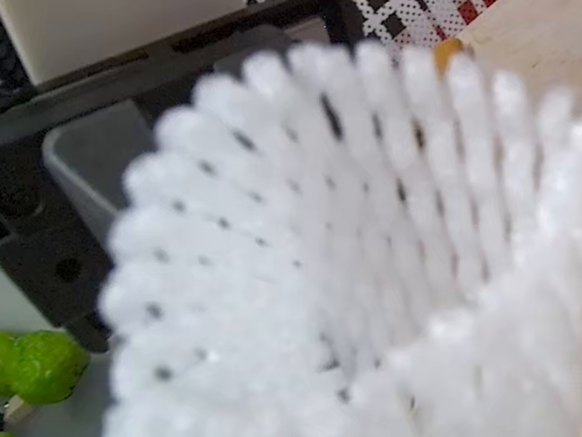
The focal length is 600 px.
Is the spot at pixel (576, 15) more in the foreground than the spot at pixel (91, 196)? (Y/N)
N.
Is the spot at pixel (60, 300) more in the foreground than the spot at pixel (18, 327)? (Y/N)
Y.
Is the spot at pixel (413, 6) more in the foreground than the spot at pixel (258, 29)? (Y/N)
N.
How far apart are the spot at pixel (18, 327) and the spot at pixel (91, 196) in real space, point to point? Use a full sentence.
Taking depth into account, the spot at pixel (18, 327) and the spot at pixel (91, 196) are 82.5 cm apart.
